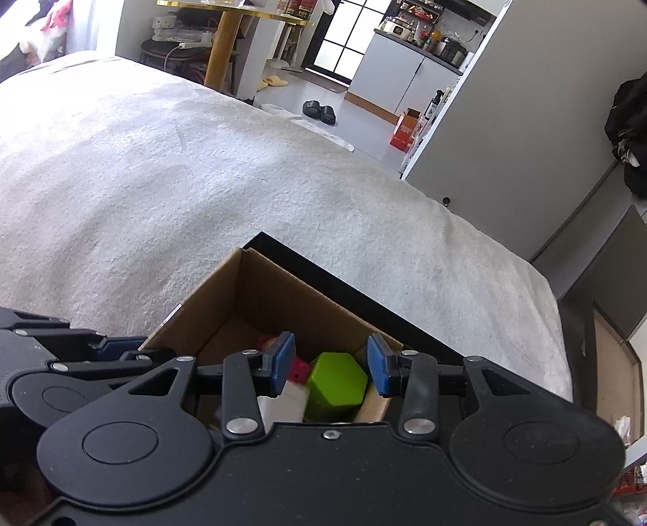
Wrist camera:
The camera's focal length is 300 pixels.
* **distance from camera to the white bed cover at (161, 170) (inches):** 15.5
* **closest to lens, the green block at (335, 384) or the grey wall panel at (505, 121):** green block
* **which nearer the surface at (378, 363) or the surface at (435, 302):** surface at (378, 363)
